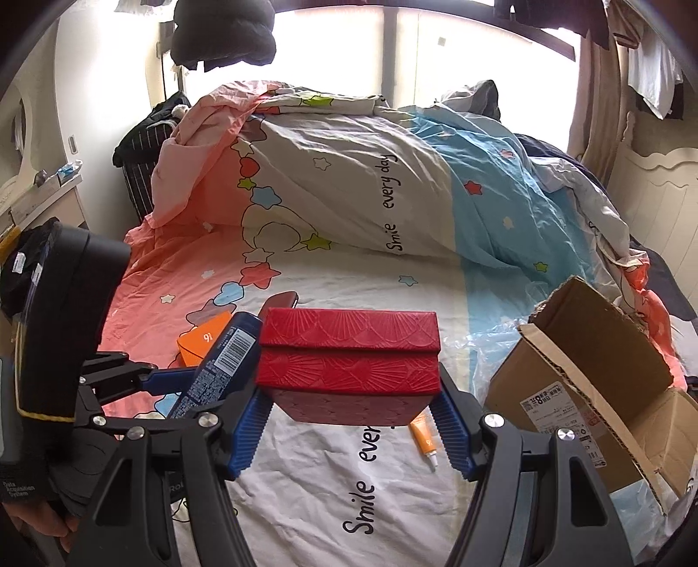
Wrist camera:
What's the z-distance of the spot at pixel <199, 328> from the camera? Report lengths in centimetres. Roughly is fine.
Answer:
Roughly 37 centimetres from the viewpoint.
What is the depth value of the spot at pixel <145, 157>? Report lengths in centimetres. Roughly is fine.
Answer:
I'd say 68 centimetres.
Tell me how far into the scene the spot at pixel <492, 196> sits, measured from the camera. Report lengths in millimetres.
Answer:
The depth is 430 millimetres.
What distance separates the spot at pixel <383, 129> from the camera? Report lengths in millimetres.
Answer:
The spot at pixel <383, 129> sits about 492 millimetres away.
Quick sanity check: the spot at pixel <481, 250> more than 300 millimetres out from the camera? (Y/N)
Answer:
Y.
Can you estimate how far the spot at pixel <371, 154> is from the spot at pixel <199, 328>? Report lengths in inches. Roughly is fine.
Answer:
Somewhere around 17 inches.
